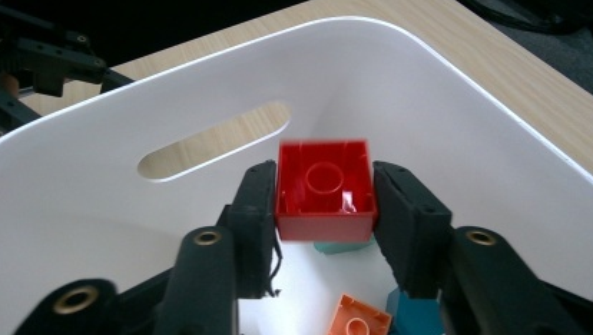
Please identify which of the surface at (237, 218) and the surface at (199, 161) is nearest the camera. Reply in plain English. The surface at (237, 218), it seems.
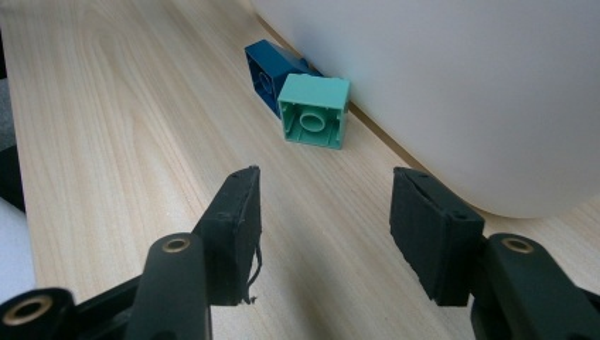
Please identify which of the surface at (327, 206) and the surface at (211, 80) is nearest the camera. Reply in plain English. The surface at (327, 206), it seems.
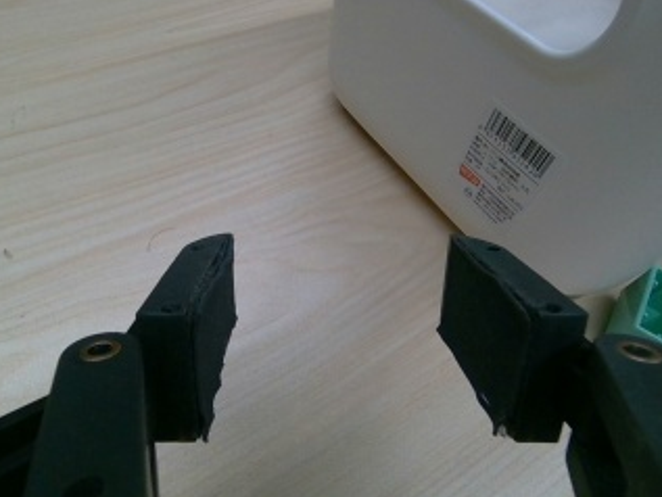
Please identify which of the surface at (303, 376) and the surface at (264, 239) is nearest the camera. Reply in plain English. The surface at (303, 376), it seems.
